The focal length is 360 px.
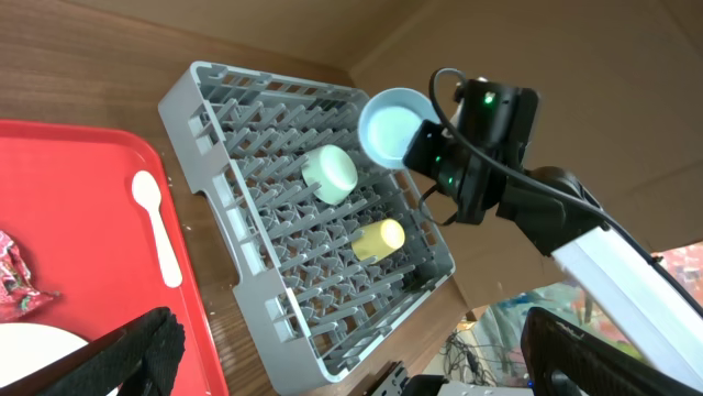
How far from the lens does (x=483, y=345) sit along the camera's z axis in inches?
77.76

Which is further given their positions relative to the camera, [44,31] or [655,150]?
[655,150]

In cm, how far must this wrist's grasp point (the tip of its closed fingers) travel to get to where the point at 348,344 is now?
50.0

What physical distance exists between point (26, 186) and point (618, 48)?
40.09 inches

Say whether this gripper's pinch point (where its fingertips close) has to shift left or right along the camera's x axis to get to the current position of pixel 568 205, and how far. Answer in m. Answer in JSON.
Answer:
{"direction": "right", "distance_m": 0.190}

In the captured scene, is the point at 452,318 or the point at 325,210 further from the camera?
the point at 452,318

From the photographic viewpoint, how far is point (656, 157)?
0.727m

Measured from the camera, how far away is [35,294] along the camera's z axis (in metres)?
0.340

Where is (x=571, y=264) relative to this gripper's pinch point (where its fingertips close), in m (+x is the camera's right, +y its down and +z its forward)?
(0.202, 0.027, 0.228)

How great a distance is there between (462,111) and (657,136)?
24.87 inches

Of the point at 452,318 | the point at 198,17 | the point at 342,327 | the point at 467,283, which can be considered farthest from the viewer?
the point at 467,283

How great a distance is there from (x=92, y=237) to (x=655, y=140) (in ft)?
3.240

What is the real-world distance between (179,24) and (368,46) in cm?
53.0

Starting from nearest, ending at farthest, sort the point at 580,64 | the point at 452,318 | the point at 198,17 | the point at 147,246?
the point at 147,246, the point at 198,17, the point at 580,64, the point at 452,318

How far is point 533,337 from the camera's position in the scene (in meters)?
0.090

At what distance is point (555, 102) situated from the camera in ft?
2.662

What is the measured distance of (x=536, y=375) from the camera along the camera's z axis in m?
0.088

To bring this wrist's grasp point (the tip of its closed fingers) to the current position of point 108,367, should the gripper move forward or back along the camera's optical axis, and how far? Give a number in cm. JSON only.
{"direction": "back", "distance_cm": 2.7}

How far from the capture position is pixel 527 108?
0.330 metres

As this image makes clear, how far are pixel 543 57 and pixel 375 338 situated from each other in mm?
721

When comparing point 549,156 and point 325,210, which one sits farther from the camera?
point 549,156

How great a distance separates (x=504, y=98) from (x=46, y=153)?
1.668 ft

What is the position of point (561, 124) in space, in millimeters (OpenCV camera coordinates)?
(480, -169, 810)

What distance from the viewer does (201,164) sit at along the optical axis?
50.9cm

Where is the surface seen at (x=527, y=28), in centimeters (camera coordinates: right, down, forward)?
(40.6, -39.4, 81.7)

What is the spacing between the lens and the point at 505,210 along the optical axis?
1.097 ft

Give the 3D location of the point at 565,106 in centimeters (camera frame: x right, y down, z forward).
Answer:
(48.3, -20.9, 80.1)
